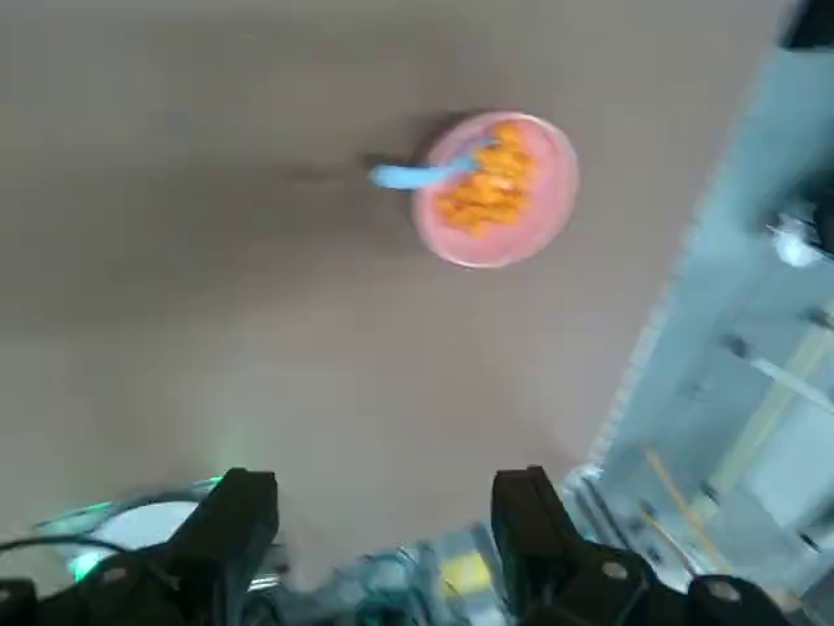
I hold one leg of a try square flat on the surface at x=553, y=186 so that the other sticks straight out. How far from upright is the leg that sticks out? 75 deg
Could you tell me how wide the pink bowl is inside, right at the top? 13 cm
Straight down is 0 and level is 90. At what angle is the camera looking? 41 deg
